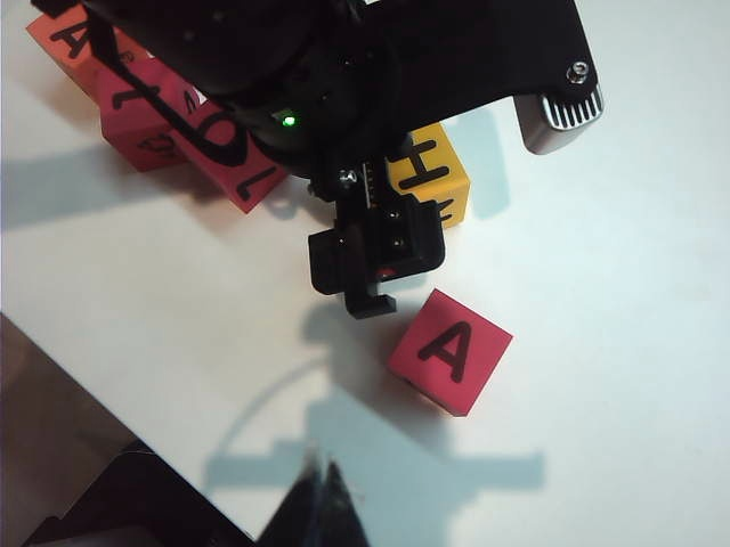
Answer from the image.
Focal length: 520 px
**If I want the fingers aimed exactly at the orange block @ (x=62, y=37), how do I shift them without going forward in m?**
Left: 0.204 m, then up: 0.034 m

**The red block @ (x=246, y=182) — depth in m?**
~0.328 m

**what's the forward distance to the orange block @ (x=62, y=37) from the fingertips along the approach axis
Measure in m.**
~0.310 m

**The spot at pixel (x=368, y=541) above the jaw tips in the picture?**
No

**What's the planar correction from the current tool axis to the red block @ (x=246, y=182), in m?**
Left: 0.075 m, then down: 0.042 m

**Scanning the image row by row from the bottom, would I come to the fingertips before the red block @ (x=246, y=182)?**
Yes

